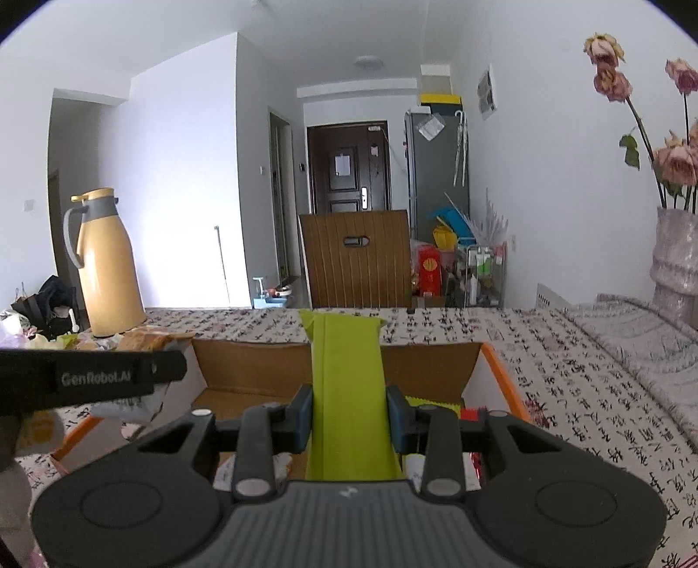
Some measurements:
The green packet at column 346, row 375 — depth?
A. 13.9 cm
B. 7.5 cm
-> A.
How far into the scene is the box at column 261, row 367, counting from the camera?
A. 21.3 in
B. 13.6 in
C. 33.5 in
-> B.
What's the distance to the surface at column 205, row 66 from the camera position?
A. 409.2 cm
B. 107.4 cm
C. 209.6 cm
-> C.
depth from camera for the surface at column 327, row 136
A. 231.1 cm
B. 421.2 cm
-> B.
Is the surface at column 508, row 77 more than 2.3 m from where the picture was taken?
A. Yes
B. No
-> B.
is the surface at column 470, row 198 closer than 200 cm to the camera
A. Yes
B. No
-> B.
